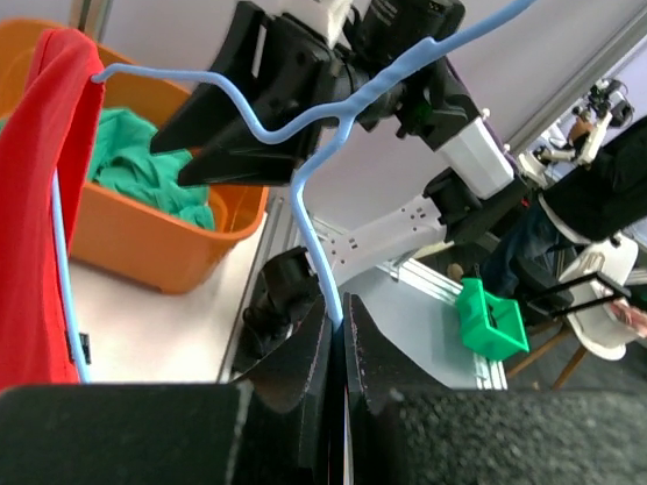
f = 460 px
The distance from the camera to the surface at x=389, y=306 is 934 mm.
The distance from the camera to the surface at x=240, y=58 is 329 mm.
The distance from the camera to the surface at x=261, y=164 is 322 mm.
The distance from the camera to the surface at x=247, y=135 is 303 mm.
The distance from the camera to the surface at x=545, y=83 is 717 mm.
